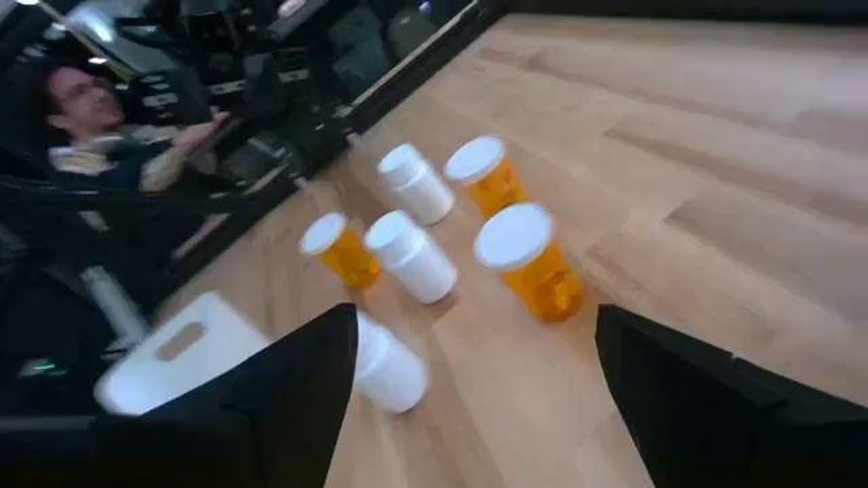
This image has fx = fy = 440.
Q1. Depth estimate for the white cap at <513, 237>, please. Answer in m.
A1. That's 0.245m.

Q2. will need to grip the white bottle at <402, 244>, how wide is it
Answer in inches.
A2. Probably around 1.5in.

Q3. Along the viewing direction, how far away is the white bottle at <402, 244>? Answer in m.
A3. Looks like 0.311m.

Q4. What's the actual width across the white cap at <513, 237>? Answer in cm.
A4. I'd estimate 4.5cm.

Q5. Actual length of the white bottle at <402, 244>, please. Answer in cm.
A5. Maybe 7.8cm.

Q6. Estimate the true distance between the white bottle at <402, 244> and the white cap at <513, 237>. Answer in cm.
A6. About 9.5cm apart.

